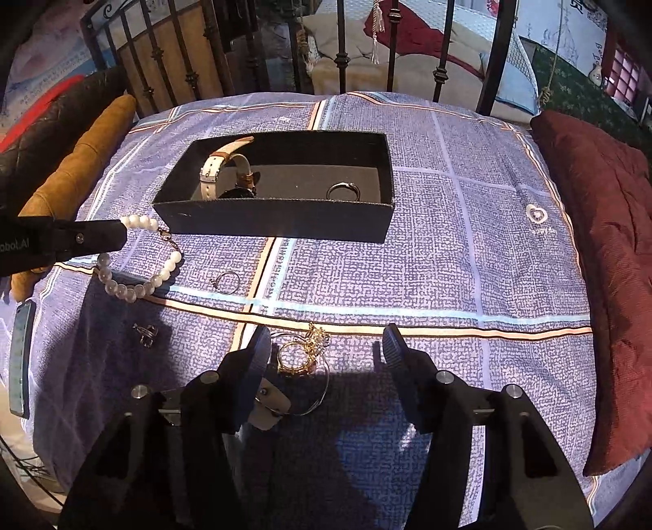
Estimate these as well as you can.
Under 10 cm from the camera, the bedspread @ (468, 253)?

no

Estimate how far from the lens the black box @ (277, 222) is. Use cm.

about 18.6 cm

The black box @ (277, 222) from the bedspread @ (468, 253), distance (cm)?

about 15.5 cm

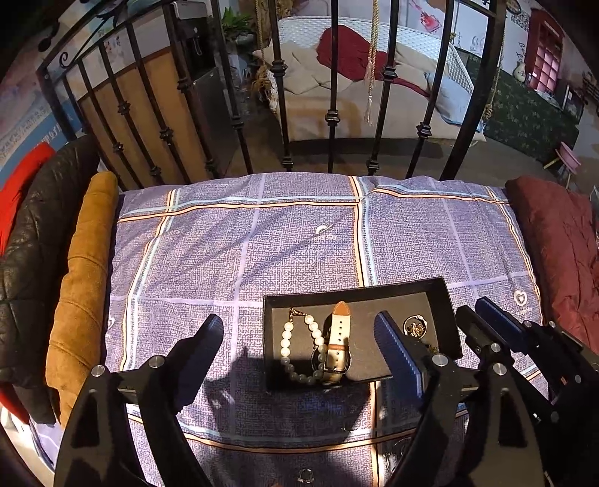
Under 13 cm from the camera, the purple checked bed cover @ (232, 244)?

no

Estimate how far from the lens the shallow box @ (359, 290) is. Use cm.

about 22.6 cm

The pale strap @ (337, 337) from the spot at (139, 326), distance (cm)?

about 24.9 cm

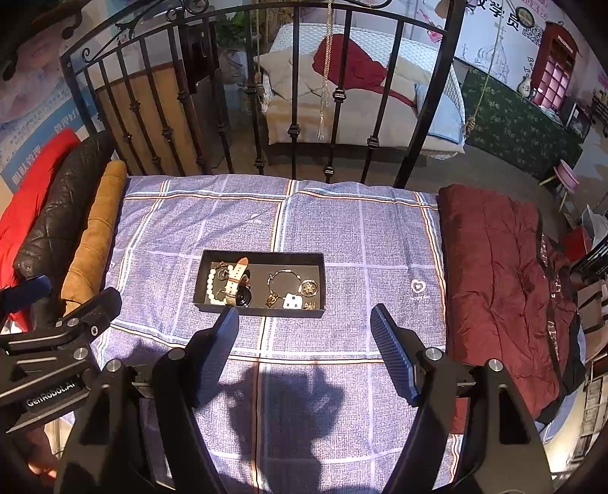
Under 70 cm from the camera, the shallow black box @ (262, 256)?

yes

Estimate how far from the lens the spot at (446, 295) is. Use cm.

about 36.2 cm

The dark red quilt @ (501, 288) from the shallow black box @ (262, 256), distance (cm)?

about 42.4 cm

